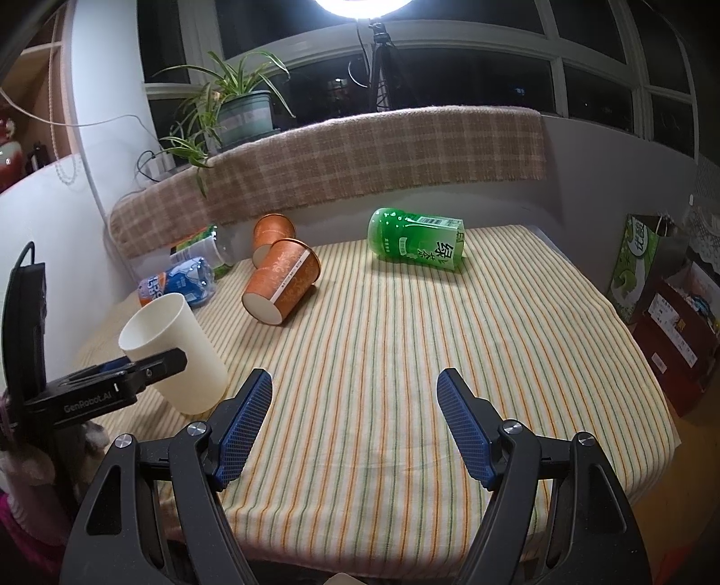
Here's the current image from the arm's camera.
**Question:** Is the distance from the camera to pixel 259,205 smaller than the distance from the camera to pixel 399,315? Answer yes or no.
**Answer:** no

**Question:** Find the distance between pixel 399,315 and pixel 480,290.
**Answer:** 9.8 centimetres

**Question:** Depth estimate for pixel 480,290, please.
**Answer:** 28.5 centimetres

**Question:** Check whether the distance from the camera to pixel 539,414 exceeds 9 centimetres. Answer yes or no.
**Answer:** yes

**Question:** Does pixel 392,502 appear closer to the camera than pixel 393,212 in this picture? Answer yes or no.
**Answer:** yes

**Question:** From the camera, how far is pixel 371,454?
**Answer:** 16.9 centimetres

**Question:** What's the as-the-crow-flies distance from pixel 392,502 to pixel 259,205?
**Answer:** 46.7 centimetres

